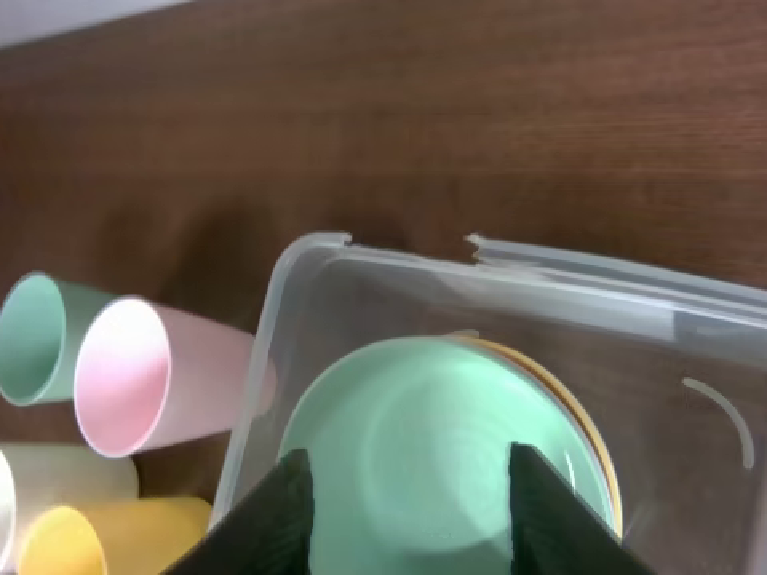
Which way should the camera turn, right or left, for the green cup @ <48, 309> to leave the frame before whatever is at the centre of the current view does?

right

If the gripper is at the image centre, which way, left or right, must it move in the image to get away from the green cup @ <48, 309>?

right

